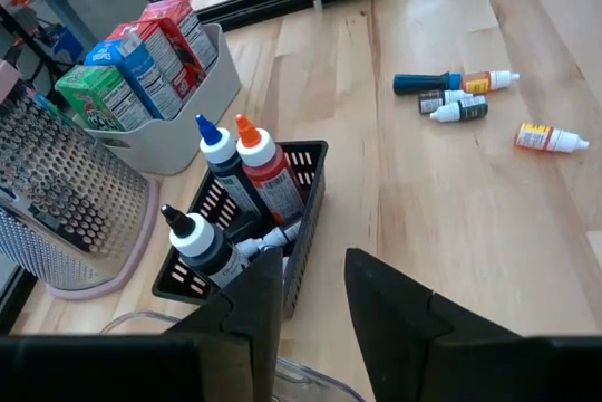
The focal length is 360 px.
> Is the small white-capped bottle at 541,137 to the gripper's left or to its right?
right
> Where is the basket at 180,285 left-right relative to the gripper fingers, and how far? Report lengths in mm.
left by 95 mm
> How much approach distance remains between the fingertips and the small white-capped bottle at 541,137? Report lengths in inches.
7.6 in
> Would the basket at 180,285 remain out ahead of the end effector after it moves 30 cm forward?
nope
